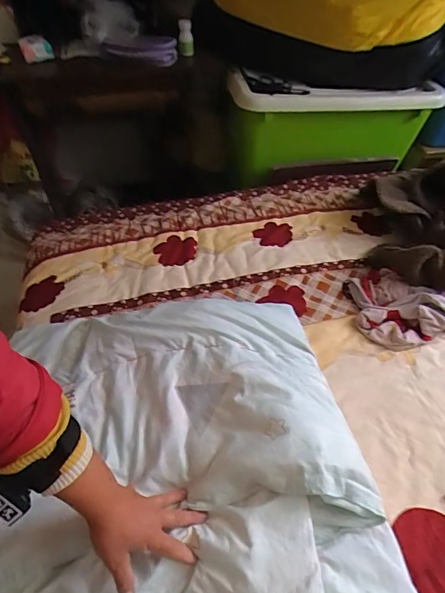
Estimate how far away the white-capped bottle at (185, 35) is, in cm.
107.0
